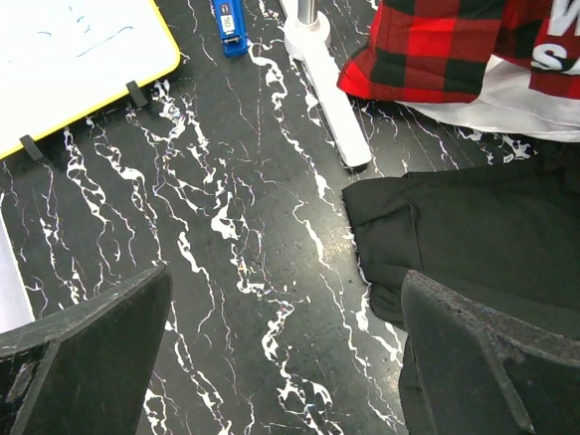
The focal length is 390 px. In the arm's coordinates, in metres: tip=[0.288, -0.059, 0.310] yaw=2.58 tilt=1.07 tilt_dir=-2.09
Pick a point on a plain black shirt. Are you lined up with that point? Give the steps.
Plain black shirt: pixel (484, 233)
Spot straight below the gripper: (306, 294)
Error right in the picture ≈ 0.182 m
Error up in the picture ≈ 0.059 m
Picture right, in the arm's axes = (cos(yaw), sin(yaw)) = (cos(2.58), sin(2.58)) = (-0.846, 0.533)
Picture up, in the arm's axes = (-sin(yaw), cos(yaw)) = (-0.533, -0.846)
Move = error right × picture right + error up × picture up = 0.182 × (-0.846, 0.533) + 0.059 × (-0.533, -0.846) = (-0.185, 0.047) m
Target = tip + move = (0.288, -0.059) + (-0.185, 0.047) = (0.103, -0.012) m
Length of the move = √((-0.185)² + 0.047²) = 0.191 m
Lined up (within 0.02 m)? 0.191 ≥ 0.02, so no
